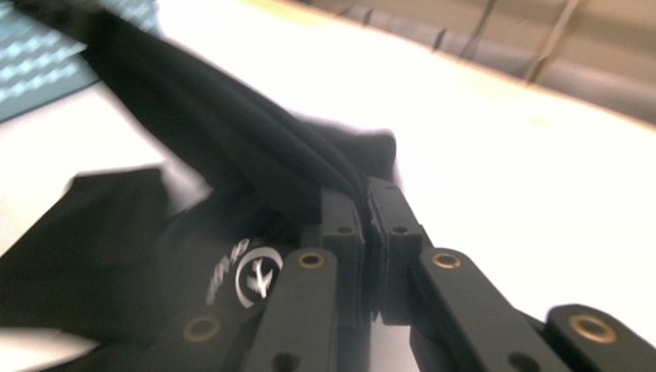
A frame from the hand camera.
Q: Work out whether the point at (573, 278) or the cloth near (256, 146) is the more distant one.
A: the point at (573, 278)
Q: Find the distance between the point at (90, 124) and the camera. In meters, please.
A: roughly 0.31 m
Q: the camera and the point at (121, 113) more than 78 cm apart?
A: nope
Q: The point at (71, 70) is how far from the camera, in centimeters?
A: roughly 33 cm
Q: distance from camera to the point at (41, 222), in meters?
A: roughly 0.23 m
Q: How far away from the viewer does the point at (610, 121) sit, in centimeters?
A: roughly 34 cm
